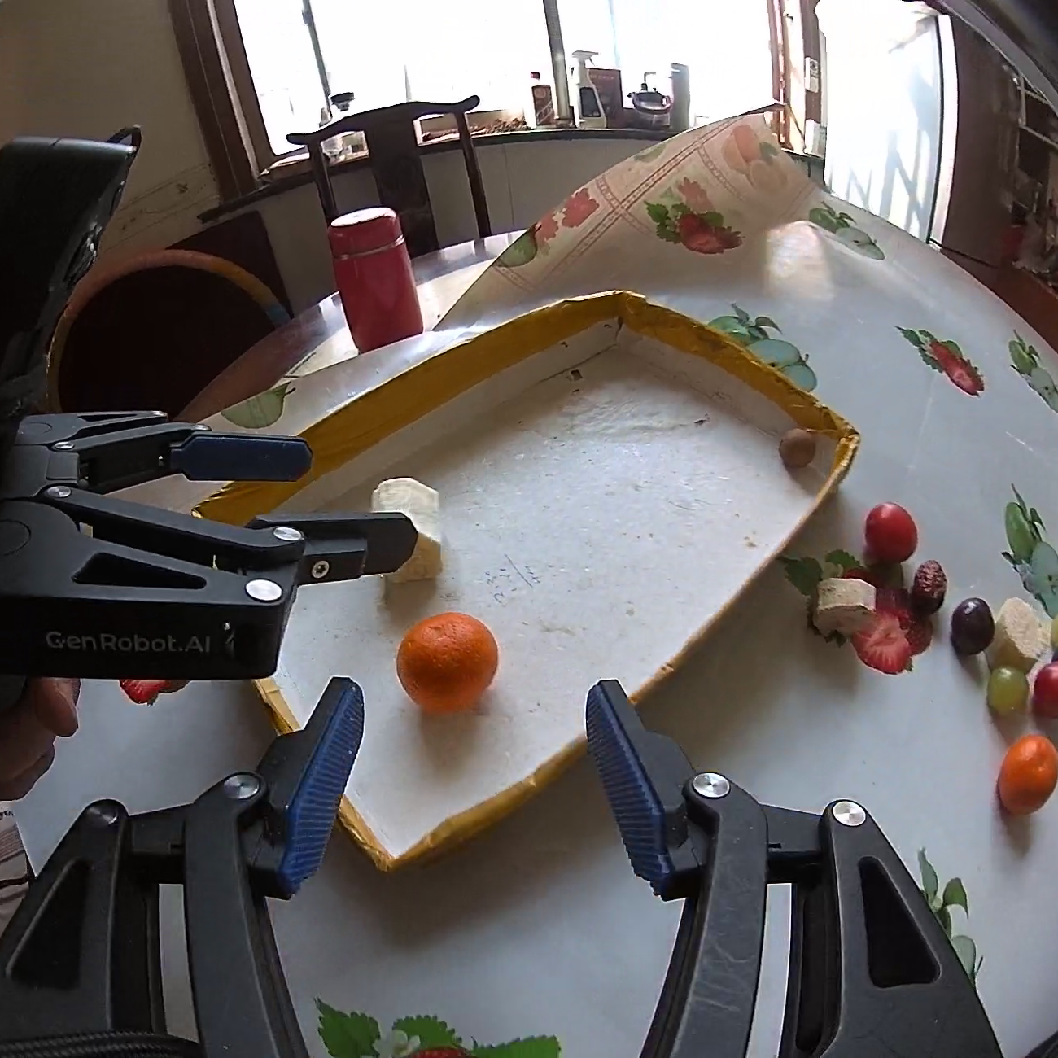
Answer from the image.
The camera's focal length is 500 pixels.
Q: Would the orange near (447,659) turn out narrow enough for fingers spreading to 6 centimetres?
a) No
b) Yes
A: b) Yes
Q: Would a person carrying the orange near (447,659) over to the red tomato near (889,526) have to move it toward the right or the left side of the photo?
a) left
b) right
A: b) right
